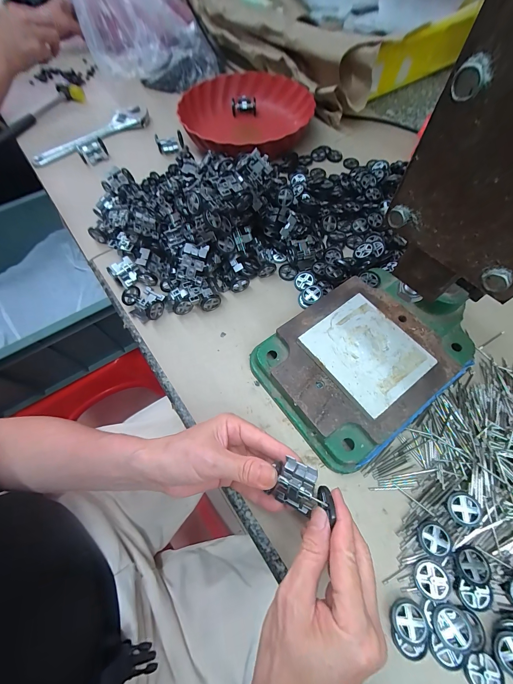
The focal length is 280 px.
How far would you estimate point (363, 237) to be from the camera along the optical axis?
411mm

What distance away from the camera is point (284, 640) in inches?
6.52

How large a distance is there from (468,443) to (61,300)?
798 mm

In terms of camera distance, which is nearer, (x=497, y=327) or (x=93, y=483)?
(x=93, y=483)

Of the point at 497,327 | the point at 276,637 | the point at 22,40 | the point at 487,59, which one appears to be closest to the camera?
the point at 487,59

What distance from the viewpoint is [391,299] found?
1.055 ft

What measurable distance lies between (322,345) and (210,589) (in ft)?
1.236

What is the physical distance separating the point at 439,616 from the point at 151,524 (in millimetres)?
368

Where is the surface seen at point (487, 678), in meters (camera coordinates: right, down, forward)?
(0.179, 0.260, 0.213)

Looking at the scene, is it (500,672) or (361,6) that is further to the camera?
(361,6)

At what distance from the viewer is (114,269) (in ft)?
1.268

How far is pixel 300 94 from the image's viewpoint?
0.531m

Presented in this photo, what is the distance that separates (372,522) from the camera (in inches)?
10.34

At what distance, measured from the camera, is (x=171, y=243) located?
0.388 metres

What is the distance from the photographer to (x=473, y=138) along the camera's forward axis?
10.6 centimetres

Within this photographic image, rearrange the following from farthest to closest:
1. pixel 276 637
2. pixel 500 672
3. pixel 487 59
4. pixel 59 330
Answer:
pixel 59 330 → pixel 500 672 → pixel 276 637 → pixel 487 59

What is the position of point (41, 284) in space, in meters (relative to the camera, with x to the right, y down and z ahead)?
(-0.525, -0.141, 0.672)

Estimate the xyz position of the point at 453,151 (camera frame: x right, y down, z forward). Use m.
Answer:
(0.082, -0.079, 0.114)

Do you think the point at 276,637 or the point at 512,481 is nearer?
the point at 276,637

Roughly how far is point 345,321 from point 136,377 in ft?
1.777

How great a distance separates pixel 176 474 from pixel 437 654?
0.253 metres

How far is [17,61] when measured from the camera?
538mm

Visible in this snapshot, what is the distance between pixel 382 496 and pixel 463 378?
0.542 feet
